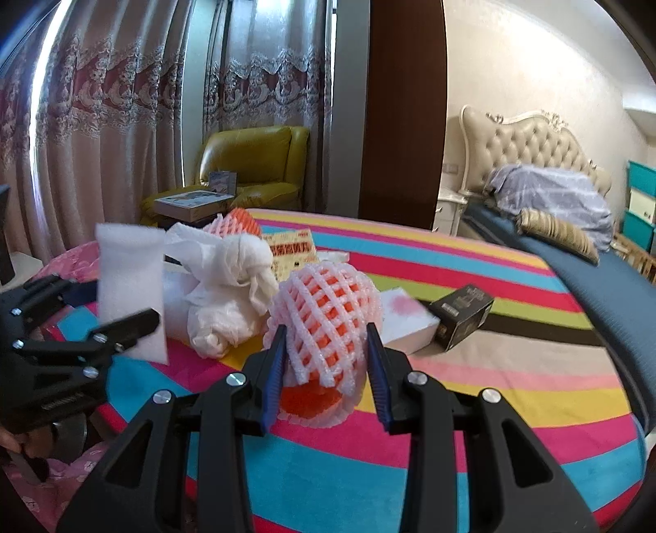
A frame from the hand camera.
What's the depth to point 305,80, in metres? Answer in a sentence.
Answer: Point 305,80 lies at roughly 1.487 m from the camera.
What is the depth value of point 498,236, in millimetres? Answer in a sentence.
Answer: The distance from the camera to point 498,236 is 1246 mm.
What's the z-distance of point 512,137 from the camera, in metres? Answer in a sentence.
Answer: The depth of point 512,137 is 1.409 m.
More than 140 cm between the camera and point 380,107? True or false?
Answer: False
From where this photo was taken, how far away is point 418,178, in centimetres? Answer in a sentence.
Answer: The range from the camera to point 418,178 is 76.3 cm.
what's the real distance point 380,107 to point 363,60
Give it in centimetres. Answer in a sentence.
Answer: Between point 380,107 and point 363,60, the distance is 97.9 cm.
